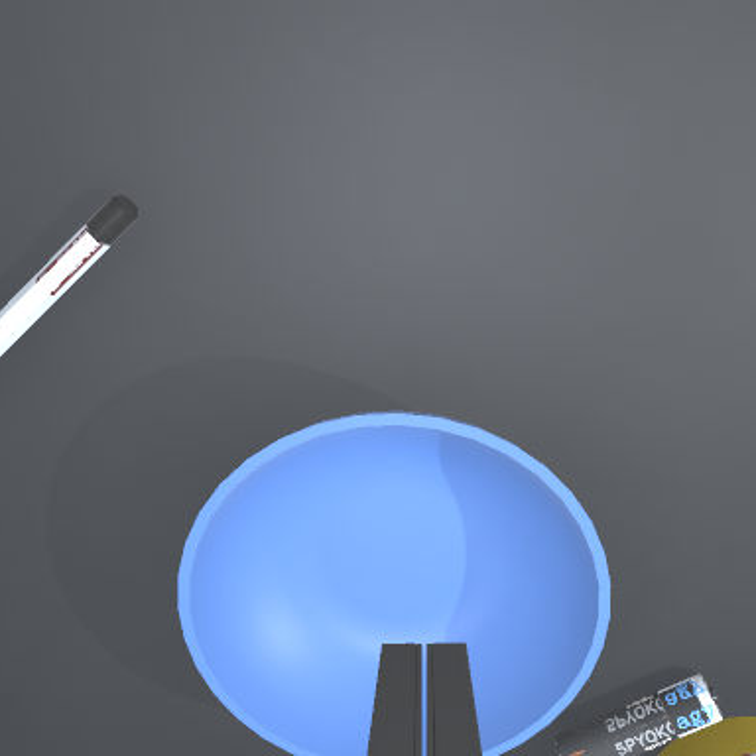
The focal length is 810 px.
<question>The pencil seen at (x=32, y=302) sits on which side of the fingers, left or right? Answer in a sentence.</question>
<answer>To center on the pencil seen at (x=32, y=302), the arm must translate left.</answer>
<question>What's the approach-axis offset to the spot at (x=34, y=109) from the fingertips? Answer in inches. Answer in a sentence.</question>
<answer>Along the gripper's pointing direction, the spot at (x=34, y=109) lies ahead of the fingertips by 3.6 inches.</answer>
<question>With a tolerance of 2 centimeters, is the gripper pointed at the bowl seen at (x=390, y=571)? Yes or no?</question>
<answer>No.</answer>
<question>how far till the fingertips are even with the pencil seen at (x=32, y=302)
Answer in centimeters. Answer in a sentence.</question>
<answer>Along where the gripper points, the separation between its tips and the pencil seen at (x=32, y=302) is 8.6 centimeters.</answer>
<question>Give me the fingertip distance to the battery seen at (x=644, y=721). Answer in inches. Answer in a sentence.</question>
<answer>The battery seen at (x=644, y=721) lies roughly 5.4 inches from the fingertips.</answer>
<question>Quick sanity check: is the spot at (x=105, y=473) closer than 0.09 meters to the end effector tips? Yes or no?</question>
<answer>No.</answer>
